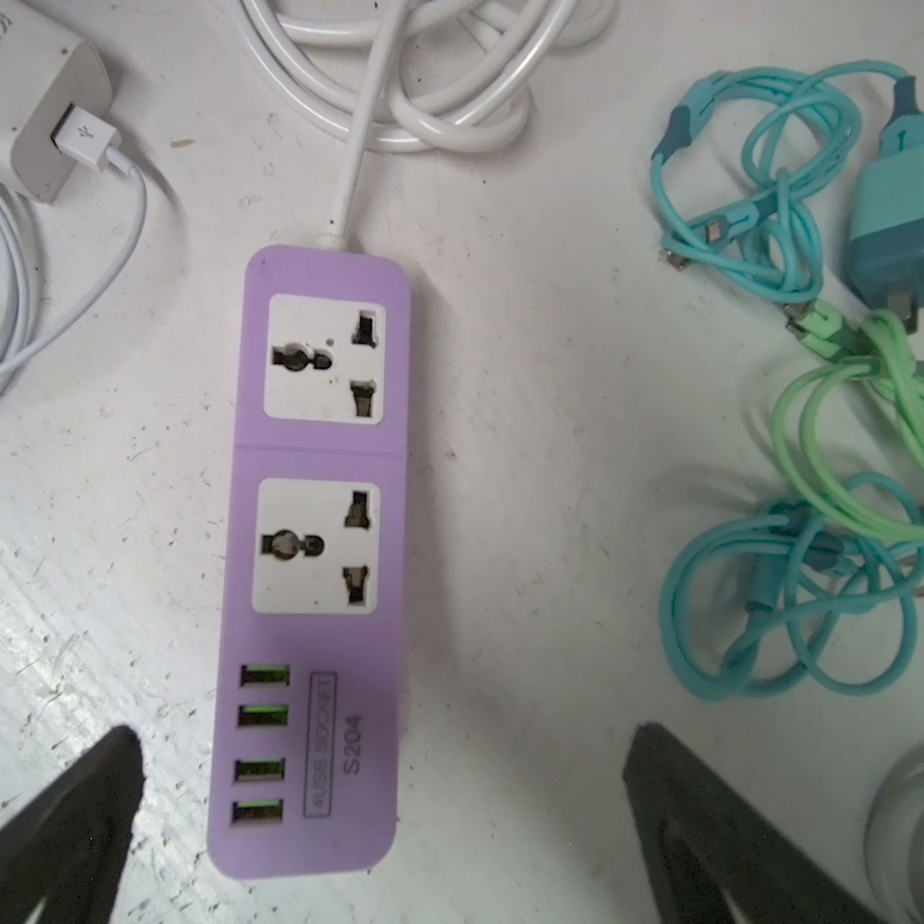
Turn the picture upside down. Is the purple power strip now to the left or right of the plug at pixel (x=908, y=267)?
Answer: right
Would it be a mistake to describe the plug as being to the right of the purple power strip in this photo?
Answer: no
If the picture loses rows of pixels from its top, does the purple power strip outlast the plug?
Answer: yes
